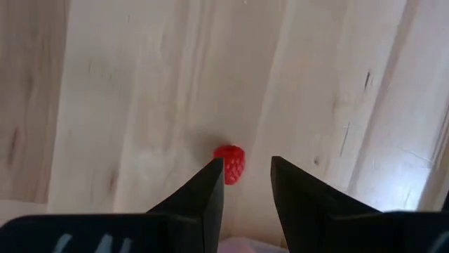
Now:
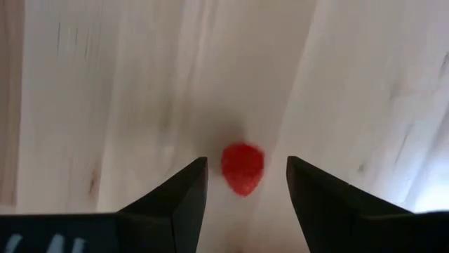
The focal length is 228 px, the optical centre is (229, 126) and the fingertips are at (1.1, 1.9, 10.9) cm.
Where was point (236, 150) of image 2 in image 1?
[223, 149]
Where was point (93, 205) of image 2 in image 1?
[112, 199]
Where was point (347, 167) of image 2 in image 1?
[307, 160]
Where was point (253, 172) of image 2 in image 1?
[237, 166]
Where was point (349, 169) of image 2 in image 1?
[308, 162]
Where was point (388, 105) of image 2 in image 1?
[330, 114]
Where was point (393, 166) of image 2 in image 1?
[339, 159]
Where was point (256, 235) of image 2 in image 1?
[241, 217]
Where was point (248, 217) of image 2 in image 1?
[235, 202]
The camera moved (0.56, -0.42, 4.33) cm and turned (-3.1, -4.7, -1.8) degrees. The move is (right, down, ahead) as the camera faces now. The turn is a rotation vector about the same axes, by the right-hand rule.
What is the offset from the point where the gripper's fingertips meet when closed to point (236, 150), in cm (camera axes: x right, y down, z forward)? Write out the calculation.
Same point in image 1: (223, 149)
Lens distortion: small
Without the rotation = (223, 149) rotated by (3.1, 4.7, 1.8) degrees = (241, 137)
Shift in y = 137 − 150 = -13 px
Pixels from centre = 137 − 126 = 11 px
Depth = (focal length × move down − pixels from centre × move ahead) / shift = (228 × (-0.42) − 11 × 4.33) / (-13) = (-95.76 − 47.63) / (-13) = -143.39 / (-13) = 11.0 cm
Right of the camera = (x − centre x) × depth / focal length = (236 − 229) × 11.0 / 228 = 0.3 cm
Down from the camera = (y − centre y) × depth / focal length = (150 − 126) × 11.0 / 228 = 1.2 cm
From the fingertips = (right, down, depth) − fingertips = (0.3, 1.2, 11.0) − (1.1, 1.9, 10.9) = (-0.8, -0.7, 0.1) cm
Between the fingers? yes
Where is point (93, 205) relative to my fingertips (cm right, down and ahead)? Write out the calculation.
Same point in image 1: (112, 199)
Lens distortion: small
Without the rotation = (112, 199) rotated by (3.1, 4.7, 1.8) degrees = (134, 180)
Shift in x = 134 − 93 = 41 px
Pixels from centre = 134 − 229 = -95 px
Depth = (focal length × move right − pixels from centre × move ahead) / shift = (228 × 0.56 − (-95) × 4.33) / 41 = (127.68 − (-411.35)) / 41 = 539.03 / 41 = 13.1 cm
Right of the camera = (x − centre x) × depth / focal length = (93 − 229) × 13.1 / 228 = -7.8 cm
Down from the camera = (y − centre y) × depth / focal length = (205 − 126) × 13.1 / 228 = 4.5 cm
From the fingertips = (right, down, depth) − fingertips = (-7.8, 4.5, 13.1) − (1.1, 1.9, 10.9) = (-8.9, 2.6, 2.2) cm
Between the fingers? no
